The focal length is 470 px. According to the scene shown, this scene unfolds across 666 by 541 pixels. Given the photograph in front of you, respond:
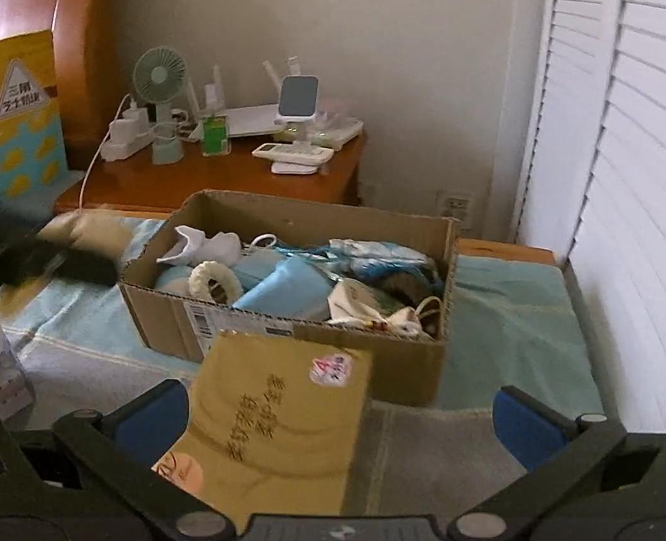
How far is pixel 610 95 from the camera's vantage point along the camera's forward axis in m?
0.362

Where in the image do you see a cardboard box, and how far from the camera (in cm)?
[296,344], 26.7 cm

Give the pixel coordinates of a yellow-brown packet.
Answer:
(283,433)

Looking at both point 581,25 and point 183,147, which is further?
point 183,147

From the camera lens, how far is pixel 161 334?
328 mm

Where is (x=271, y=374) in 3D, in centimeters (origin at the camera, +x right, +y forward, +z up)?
(-3.3, 24.8, -5.5)

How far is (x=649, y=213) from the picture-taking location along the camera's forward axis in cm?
28.6

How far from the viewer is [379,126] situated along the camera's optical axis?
954mm

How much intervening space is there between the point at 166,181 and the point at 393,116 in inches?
18.69

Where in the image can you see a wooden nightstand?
[232,179]

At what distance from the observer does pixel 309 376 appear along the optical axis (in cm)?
24.8

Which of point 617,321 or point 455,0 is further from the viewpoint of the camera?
point 455,0

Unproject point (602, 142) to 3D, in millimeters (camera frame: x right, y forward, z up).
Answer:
(256, 388, 124)

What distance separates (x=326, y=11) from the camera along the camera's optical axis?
33.07 inches

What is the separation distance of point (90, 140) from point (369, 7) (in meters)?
0.614

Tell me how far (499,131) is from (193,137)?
0.619 m

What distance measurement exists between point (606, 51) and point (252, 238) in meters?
0.374

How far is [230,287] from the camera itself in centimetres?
34.2

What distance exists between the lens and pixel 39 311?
38.7 centimetres

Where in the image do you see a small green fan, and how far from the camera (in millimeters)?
[160, 77], 751 millimeters
